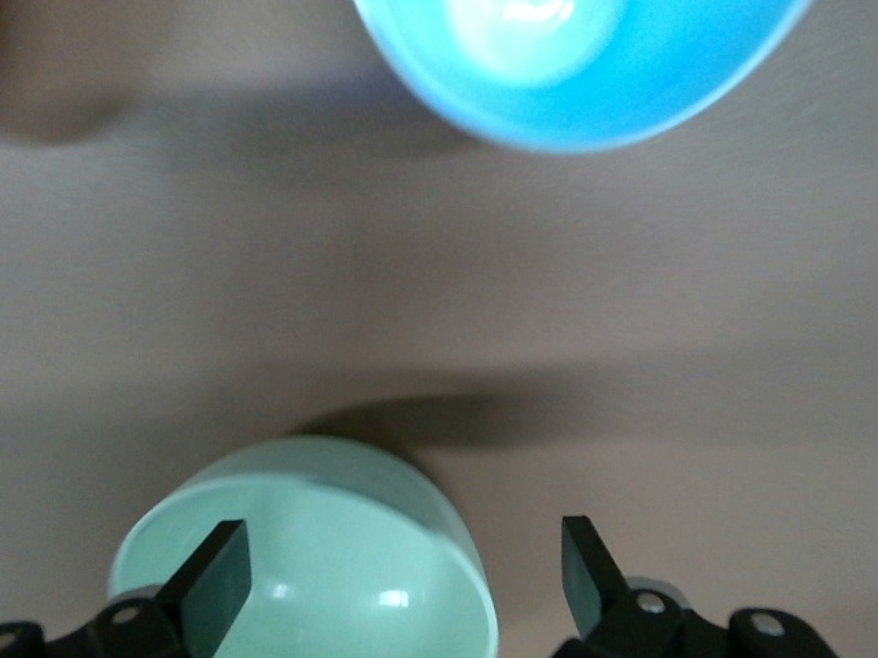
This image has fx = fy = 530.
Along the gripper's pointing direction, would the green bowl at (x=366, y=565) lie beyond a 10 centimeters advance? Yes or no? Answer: no
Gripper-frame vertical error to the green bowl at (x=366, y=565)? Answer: 5.0 centimeters down
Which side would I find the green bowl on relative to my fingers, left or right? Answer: left
